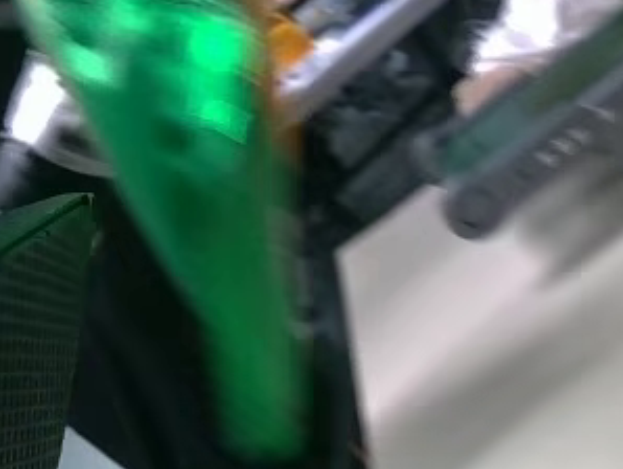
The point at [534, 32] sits 37 in from the camera.
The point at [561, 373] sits 16 in from the camera.
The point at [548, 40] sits 37 in from the camera.
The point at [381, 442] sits 18 in from the camera.
